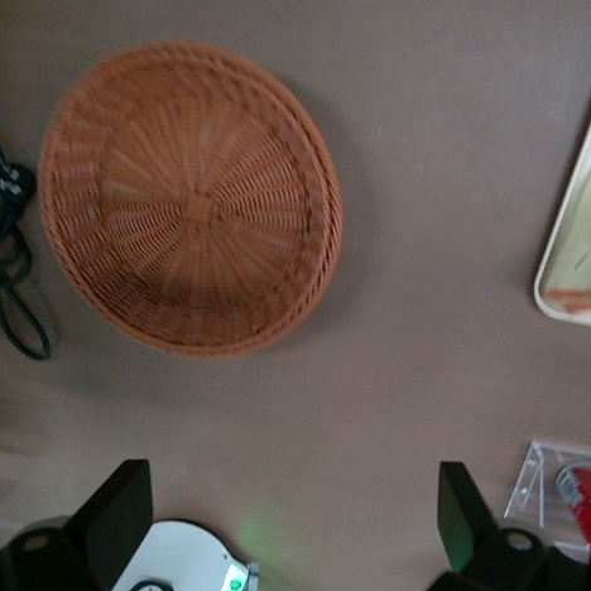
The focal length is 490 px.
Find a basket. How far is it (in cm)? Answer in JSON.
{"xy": [190, 192], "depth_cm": 49.2}
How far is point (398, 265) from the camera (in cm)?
51.4
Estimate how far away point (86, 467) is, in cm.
64.5
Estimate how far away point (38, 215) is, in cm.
53.0
